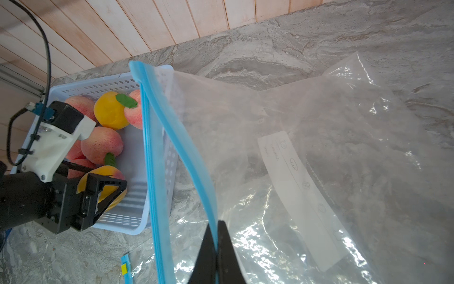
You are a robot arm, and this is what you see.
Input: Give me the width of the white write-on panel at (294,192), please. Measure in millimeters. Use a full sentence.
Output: To fit around the white write-on panel at (294,192), the fingers should spread 56mm.
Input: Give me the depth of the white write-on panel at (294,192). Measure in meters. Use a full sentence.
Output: The white write-on panel at (294,192) lies at roughly 0.242m from the camera.
